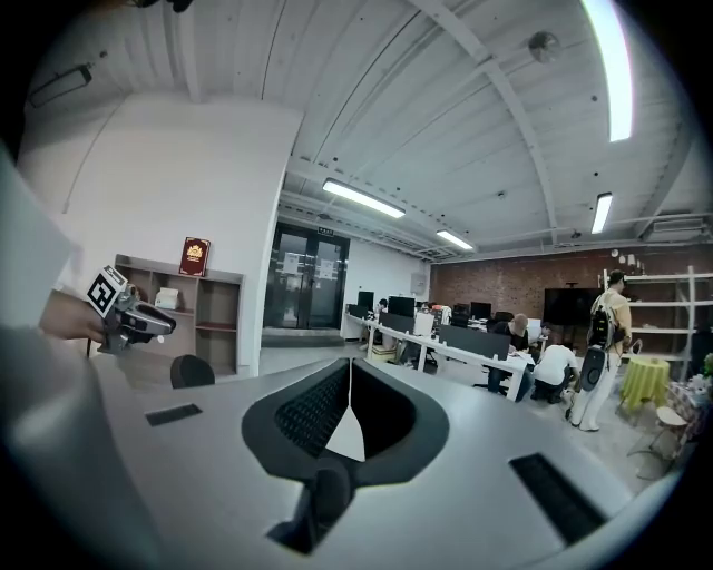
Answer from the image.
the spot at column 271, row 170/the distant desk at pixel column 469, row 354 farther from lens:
The distant desk at pixel column 469, row 354
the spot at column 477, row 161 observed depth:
146 cm
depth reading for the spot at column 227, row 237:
93 cm
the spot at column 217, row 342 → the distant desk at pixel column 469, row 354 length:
223 cm
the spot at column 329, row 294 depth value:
413 cm
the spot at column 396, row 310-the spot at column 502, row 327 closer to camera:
The spot at column 502, row 327
